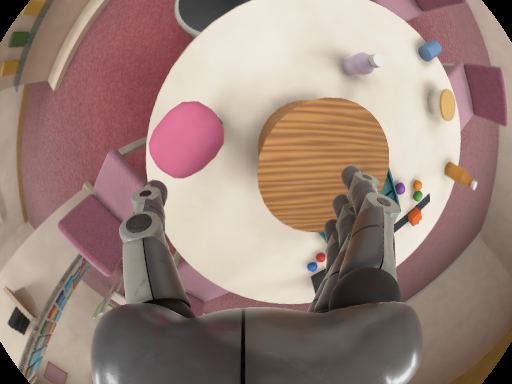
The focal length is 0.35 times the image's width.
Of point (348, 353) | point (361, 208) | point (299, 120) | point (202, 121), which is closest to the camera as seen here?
point (348, 353)

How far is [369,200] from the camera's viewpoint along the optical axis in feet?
0.27

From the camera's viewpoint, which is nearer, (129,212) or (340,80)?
(340,80)

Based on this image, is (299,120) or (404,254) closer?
(299,120)

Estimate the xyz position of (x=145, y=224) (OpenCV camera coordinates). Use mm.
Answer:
(-64, 19, 89)

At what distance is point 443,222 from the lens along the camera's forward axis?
1681 millimetres

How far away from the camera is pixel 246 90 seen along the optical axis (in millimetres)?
386

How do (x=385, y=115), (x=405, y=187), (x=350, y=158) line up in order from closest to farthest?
(x=350, y=158)
(x=385, y=115)
(x=405, y=187)

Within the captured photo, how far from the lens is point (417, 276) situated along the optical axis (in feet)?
7.90

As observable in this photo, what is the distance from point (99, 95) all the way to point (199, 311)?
1.99 meters

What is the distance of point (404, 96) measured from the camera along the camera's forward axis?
364 millimetres

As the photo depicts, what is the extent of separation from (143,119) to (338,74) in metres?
1.29

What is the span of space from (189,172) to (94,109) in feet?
5.37

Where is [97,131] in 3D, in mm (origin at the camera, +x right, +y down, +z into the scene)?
(-1392, -531, 1066)

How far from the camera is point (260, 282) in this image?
0.74 meters

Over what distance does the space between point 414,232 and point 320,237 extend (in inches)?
22.71

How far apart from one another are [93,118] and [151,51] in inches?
31.03

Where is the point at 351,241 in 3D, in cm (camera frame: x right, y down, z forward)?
(4.1, 2.1, 6.8)

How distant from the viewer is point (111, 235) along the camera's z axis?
770 mm

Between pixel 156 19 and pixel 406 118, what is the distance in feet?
5.20

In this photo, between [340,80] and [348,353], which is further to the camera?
[340,80]

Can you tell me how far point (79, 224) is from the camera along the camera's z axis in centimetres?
61.3

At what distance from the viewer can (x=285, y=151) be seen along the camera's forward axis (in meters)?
0.28
